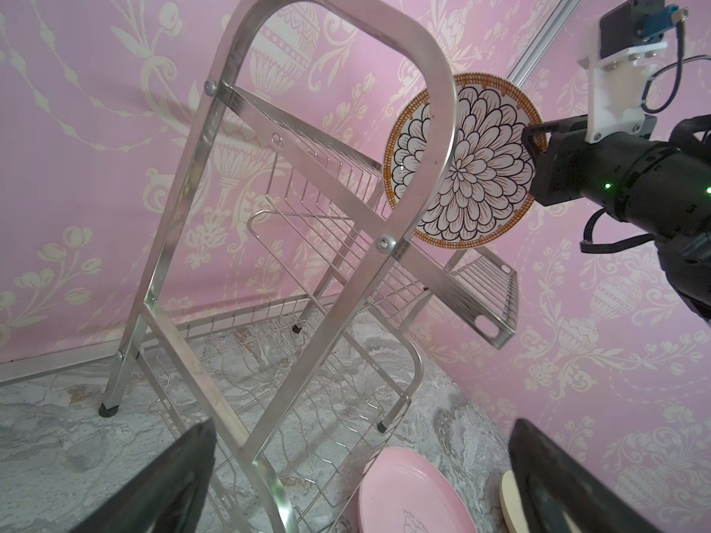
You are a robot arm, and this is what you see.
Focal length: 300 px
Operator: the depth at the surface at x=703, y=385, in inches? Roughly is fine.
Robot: Its depth is about 24in.
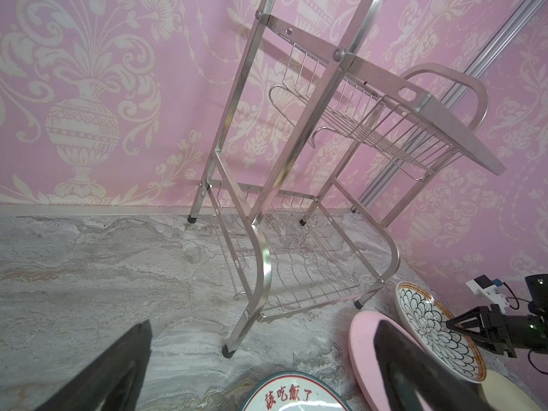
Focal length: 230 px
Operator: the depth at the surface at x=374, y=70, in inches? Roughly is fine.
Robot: Its depth is about 7in.
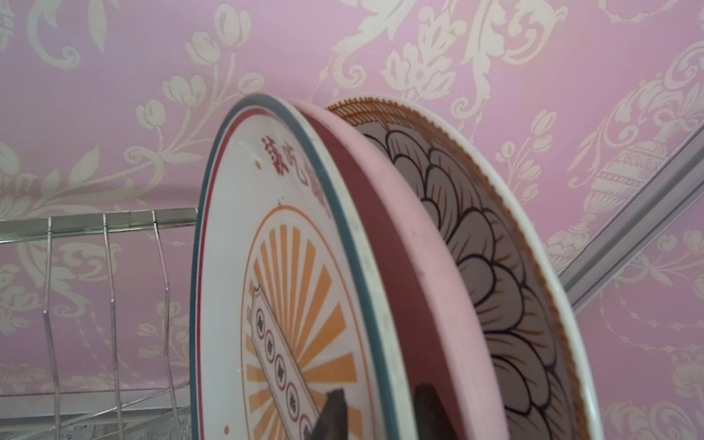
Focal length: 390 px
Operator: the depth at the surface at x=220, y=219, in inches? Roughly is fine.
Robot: Its depth is about 8in.
